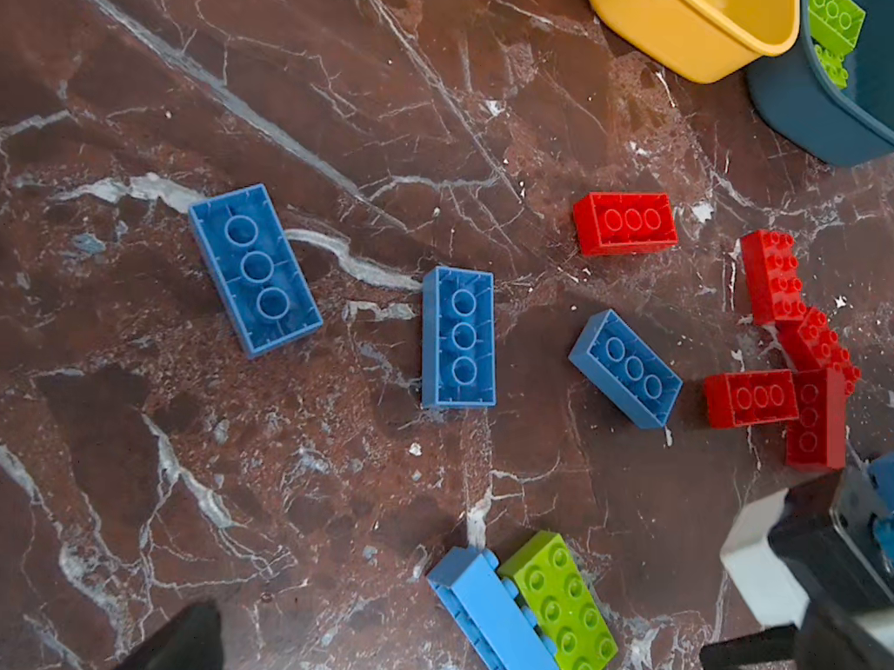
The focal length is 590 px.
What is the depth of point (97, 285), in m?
0.241
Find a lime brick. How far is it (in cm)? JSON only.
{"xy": [542, 569], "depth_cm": 28.5}
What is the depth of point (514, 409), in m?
0.321
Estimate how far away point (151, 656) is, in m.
0.080
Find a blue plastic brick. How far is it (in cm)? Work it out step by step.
Location: (235, 222)
Opposite edges: (223, 195), (286, 342)
Span in the image = √((286 - 223)² + (342 - 195)²) = 160 px
Actual span ≈ 6.6 cm
Depth = focal length × actual span / span in the image = 590 × 6.6 / 160 = 24.3 cm
